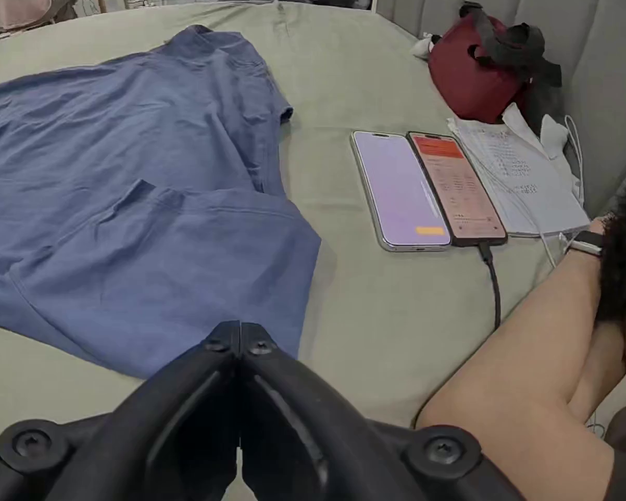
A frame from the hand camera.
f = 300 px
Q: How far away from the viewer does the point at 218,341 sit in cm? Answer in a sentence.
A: The estimated depth of the point at 218,341 from the camera is 9.3 centimetres.
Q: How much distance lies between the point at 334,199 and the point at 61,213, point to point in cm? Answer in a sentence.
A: From the point at 334,199 to the point at 61,213 it is 25.0 centimetres.
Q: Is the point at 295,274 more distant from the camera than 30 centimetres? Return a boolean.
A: False
